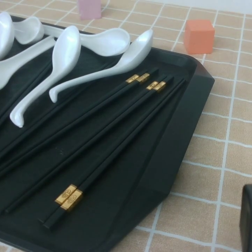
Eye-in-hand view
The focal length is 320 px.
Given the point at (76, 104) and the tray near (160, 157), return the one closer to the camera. tray near (160, 157)
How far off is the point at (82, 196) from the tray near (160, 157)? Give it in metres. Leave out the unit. 0.077
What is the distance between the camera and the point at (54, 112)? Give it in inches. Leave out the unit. 14.5
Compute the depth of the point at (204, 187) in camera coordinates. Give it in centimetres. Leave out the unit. 28.7
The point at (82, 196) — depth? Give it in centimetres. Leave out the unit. 28.5
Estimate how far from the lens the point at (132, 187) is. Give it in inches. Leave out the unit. 11.4
